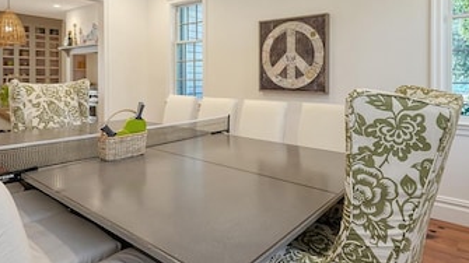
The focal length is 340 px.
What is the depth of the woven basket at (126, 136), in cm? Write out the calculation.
Edge pixels: (123, 109), (123, 159)
Physical span: about 27.7 cm
Span in the image = 159 - 109 = 50 px
Distance from the camera = focal length * physical span / span in the image = 340 * 27.7 / 50 = 188.4 cm
